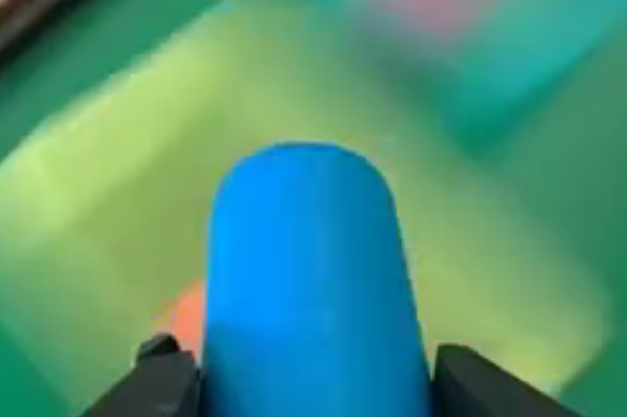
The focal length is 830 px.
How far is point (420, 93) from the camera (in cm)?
40.6
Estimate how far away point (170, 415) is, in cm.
8.3
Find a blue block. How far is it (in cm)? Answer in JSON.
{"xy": [305, 374], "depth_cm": 9.2}
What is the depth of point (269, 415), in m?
0.090
